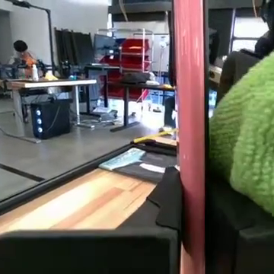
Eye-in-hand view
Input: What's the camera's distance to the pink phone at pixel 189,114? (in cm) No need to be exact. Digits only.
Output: 8
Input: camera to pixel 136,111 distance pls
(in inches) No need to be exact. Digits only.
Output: 191
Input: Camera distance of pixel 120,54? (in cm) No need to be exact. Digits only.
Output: 481
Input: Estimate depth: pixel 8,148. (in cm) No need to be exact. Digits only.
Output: 345
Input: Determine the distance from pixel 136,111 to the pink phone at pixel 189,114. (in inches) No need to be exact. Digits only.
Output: 189
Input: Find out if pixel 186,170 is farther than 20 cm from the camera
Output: no
